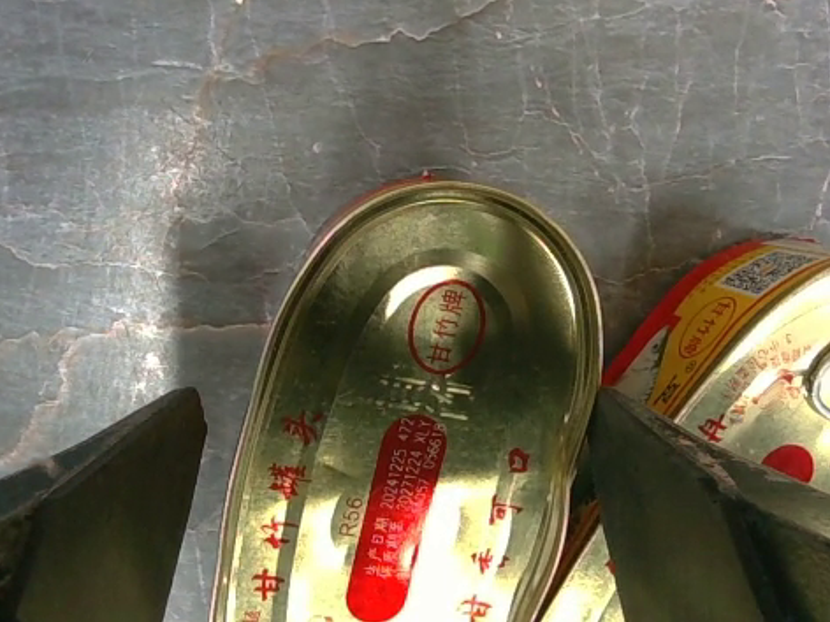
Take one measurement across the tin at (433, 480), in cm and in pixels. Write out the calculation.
Physical size ≈ 7.0 cm
Edges: (241, 438), (567, 510)
Size in the image = sqrt((567 - 241)^2 + (510 - 438)^2) = 334 px
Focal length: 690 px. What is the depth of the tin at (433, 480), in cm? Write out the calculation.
Distance from the camera = focal length * physical size / size in the image = 690 * 7.0 / 334 = 14.5 cm
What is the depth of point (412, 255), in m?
0.129
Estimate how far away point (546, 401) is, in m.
0.139
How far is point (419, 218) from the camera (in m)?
0.128
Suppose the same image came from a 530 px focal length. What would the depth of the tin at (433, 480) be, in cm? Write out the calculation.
Distance from the camera = focal length * physical size / size in the image = 530 * 7.0 / 334 = 11.1 cm
